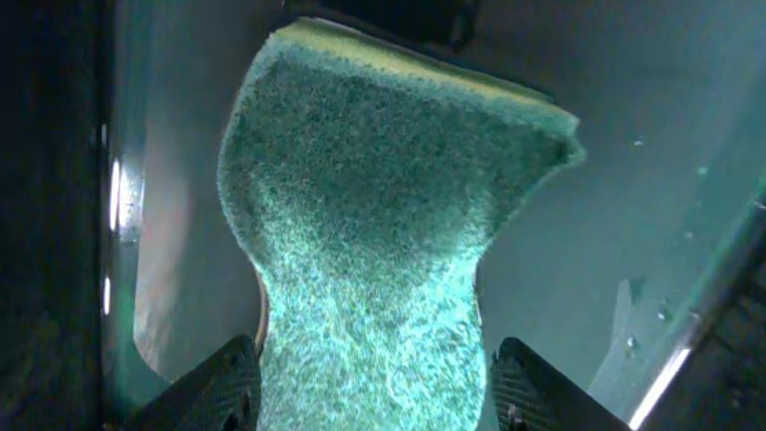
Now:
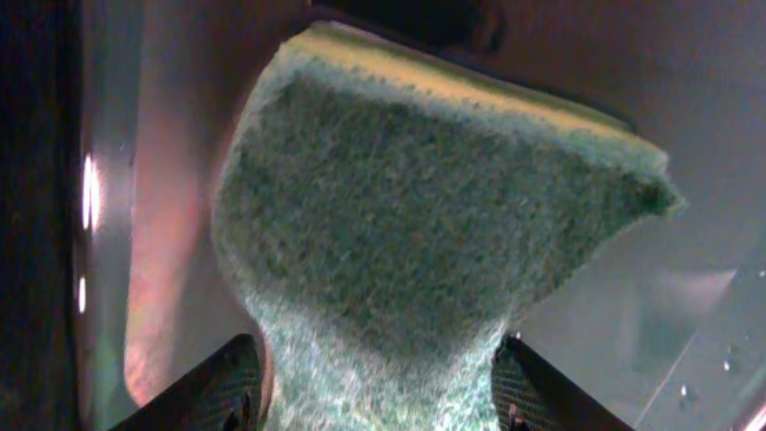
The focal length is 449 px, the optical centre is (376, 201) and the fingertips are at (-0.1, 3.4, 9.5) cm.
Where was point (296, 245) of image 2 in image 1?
[284, 192]
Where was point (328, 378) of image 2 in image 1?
[312, 308]
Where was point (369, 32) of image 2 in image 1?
[349, 27]
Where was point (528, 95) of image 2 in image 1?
[472, 75]
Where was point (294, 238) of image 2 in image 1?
[281, 186]
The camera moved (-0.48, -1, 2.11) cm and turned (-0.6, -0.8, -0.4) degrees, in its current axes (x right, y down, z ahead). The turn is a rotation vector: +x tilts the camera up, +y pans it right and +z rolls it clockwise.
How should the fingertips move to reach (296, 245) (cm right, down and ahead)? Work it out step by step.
In image 1: (284, 192)
Lens distortion: small
Without the rotation = (284, 192) rotated by (0.6, 0.8, 0.4) degrees = (291, 187)
Shift in y = 187 − 245 = -58 px
Pixels from centre = 187 − 201 = -14 px
Depth = (focal length × move down − pixels from centre × move ahead) / shift = (449 × (-1) − (-14) × 2.11) / (-58) = (-449 − (-29.54)) / (-58) = -419.46 / (-58) = 7.2 cm
Right of the camera = (x − centre x) × depth / focal length = (296 − 376) × 7.2 / 449 = -1.3 cm
Down from the camera = (y − centre y) × depth / focal length = (245 − 201) × 7.2 / 449 = 0.7 cm
From the fingertips = (right, down, depth) − fingertips = (-1.3, 0.7, 7.2) − (-0.1, 3.4, 9.5) = (-1.2, -2.7, -2.3) cm
If I closed now, would that point be between the fingertips? no
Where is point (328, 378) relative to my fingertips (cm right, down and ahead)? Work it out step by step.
In image 1: (312, 308)
Lens distortion: small
Without the rotation = (312, 308) rotated by (0.6, 0.8, 0.4) degrees = (318, 302)
Shift in y = 302 − 378 = -76 px
Pixels from centre = 302 − 201 = 101 px
Depth = (focal length × move down − pixels from centre × move ahead) / shift = (449 × (-1) − 101 × 2.11) / (-76) = (-449 − 213.11) / (-76) = -662.11 / (-76) = 8.7 cm
Right of the camera = (x − centre x) × depth / focal length = (328 − 376) × 8.7 / 449 = -0.9 cm
Down from the camera = (y − centre y) × depth / focal length = (378 − 201) × 8.7 / 449 = 3.4 cm
From the fingertips = (right, down, depth) − fingertips = (-0.9, 3.4, 8.7) − (-0.1, 3.4, 9.5) = (-0.8, 0.0, -0.8) cm
If I closed now, would that point be between the fingertips? yes
